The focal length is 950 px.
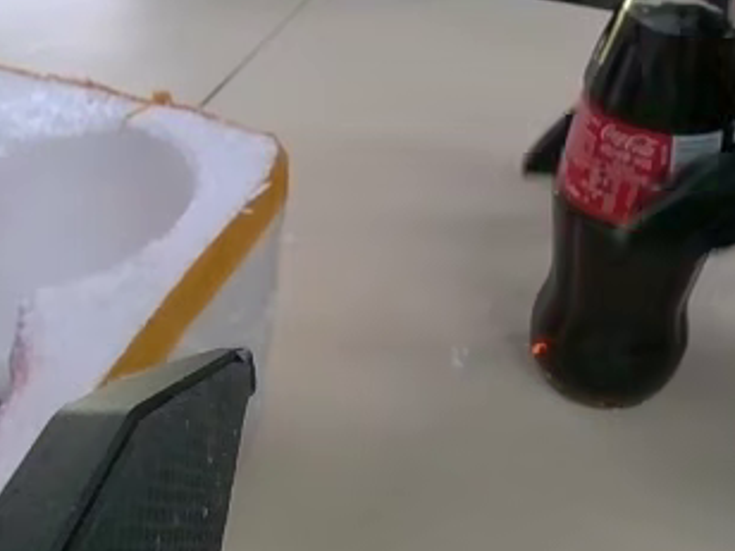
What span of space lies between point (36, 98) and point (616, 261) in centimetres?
17.2

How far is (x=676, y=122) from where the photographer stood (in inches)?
10.15

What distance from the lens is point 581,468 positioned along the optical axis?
0.29 metres

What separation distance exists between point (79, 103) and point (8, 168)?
0.03m

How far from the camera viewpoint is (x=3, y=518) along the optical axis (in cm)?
6.8

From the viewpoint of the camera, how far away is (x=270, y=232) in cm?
25.4

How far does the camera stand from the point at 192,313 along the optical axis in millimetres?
217

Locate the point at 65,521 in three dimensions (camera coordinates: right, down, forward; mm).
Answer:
(-20, 17, 67)

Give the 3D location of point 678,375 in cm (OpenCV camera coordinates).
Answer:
(11.2, 3.6, 33.0)

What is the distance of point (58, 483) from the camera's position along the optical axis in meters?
0.07

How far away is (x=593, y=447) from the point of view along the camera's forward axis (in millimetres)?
302

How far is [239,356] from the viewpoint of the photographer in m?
0.10

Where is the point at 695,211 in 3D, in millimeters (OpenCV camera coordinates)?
(94, -19, 262)

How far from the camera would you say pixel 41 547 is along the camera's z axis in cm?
6.5
